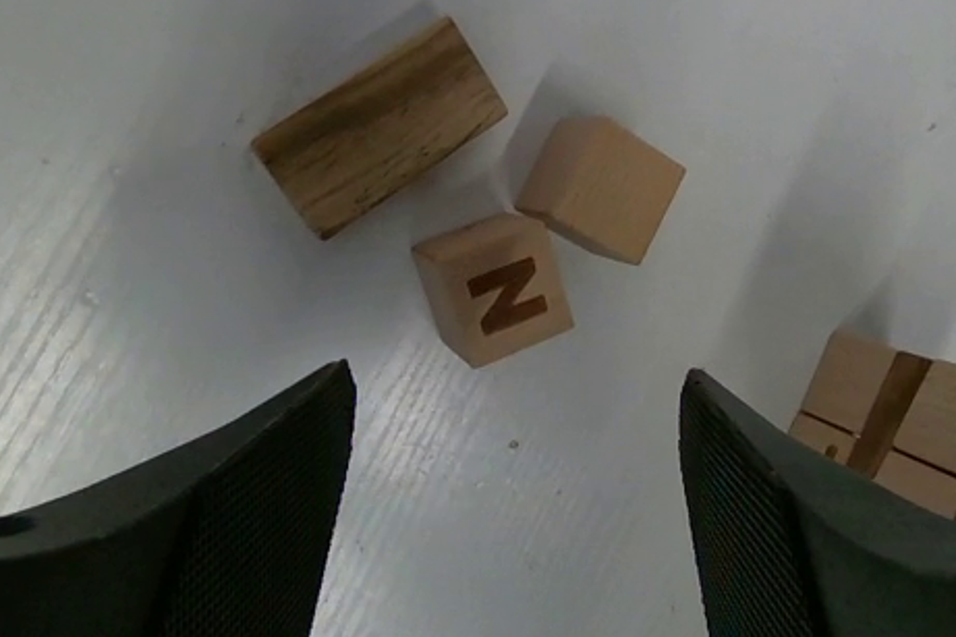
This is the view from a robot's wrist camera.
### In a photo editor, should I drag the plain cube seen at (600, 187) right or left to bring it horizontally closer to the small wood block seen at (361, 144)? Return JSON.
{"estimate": "left"}

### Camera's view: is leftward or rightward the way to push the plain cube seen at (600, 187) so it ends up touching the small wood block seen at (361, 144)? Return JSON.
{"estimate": "leftward"}

